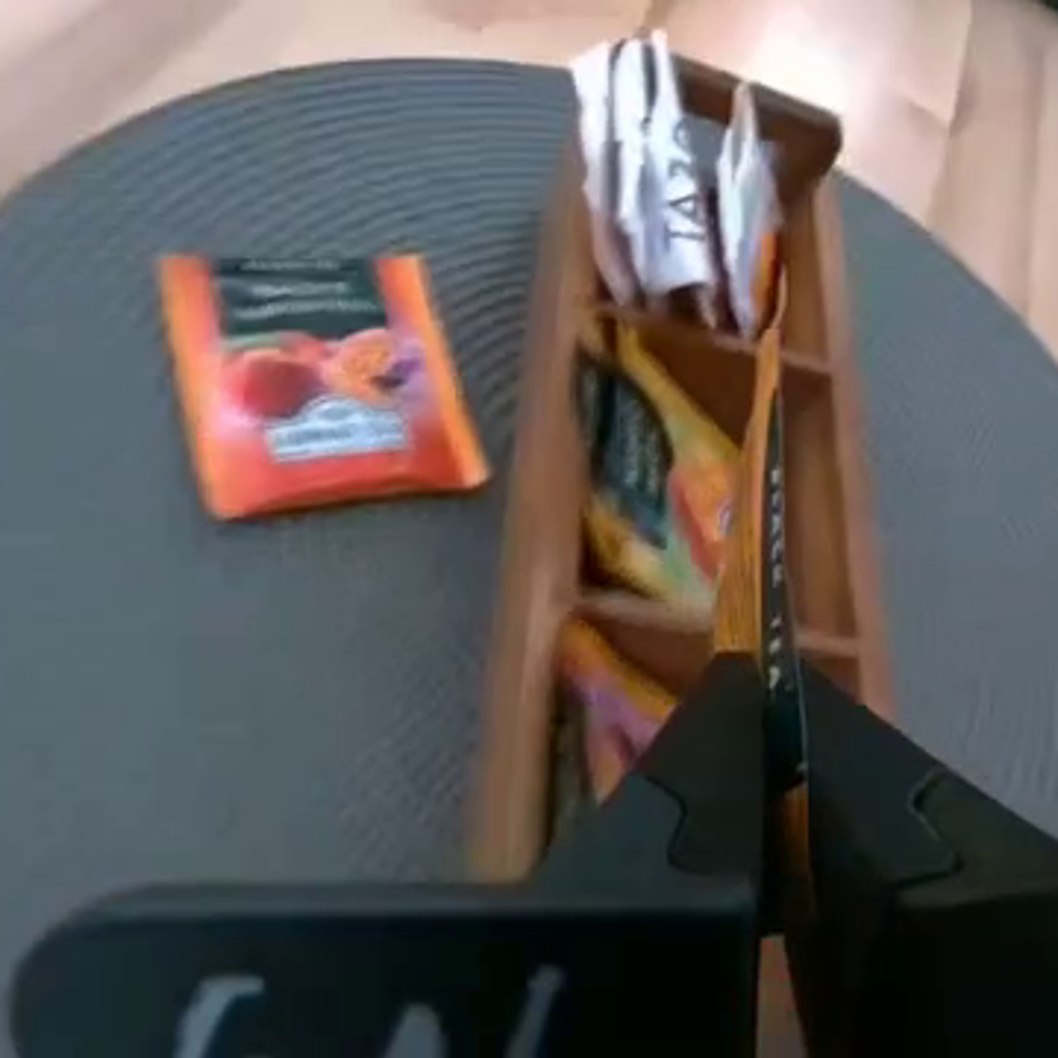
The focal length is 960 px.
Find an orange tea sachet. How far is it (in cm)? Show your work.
Location: (318, 380)
Edges: (179, 390), (448, 356)
Span in pixels = sqrt((448 - 179)^2 + (390 - 356)^2) = 271 px
Real span ≈ 6.6 cm
Distance = focal length * real span / span in pixels = 960 * 6.6 / 271 = 23.4 cm
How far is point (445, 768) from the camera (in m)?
0.208
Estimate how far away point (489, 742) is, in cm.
21.4
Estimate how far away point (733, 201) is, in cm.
22.3
